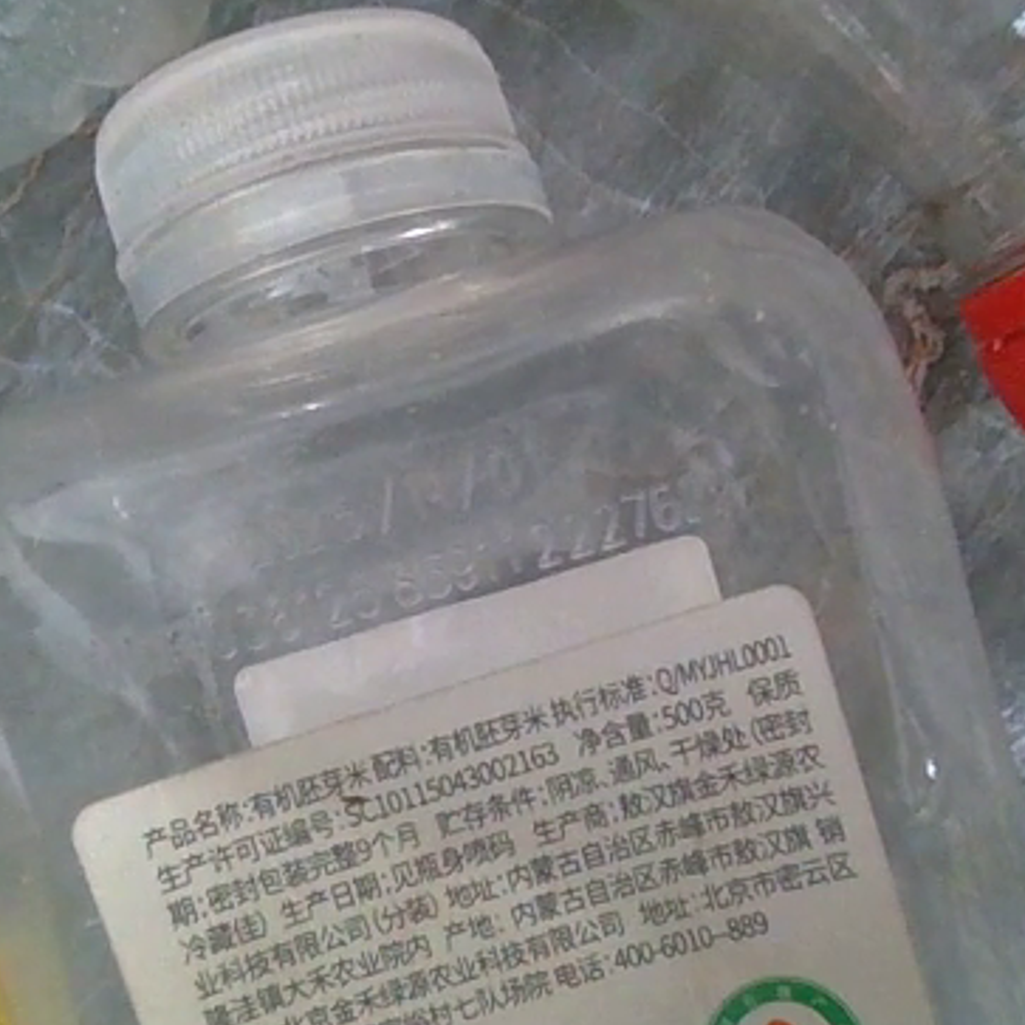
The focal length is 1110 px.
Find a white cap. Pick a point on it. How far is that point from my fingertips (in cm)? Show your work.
Where the fingertips would meet: pixel (542, 972), depth ≈ 9.4 cm
White cap: pixel (306, 128), depth ≈ 9.1 cm
Forward = object depth - fingertip depth = 9.1 - 9.4 = -0.3 cm
Right of the fingertips ≈ -2.0 cm
Down from the fingertips ≈ -7.0 cm
Total distance = √(forward² + right² + down²) = √((-0.3)² + (-2.0)² + (-7.0)²) = 7.3 cm
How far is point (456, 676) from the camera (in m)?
0.085
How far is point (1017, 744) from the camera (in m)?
0.139
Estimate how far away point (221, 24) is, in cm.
13.4
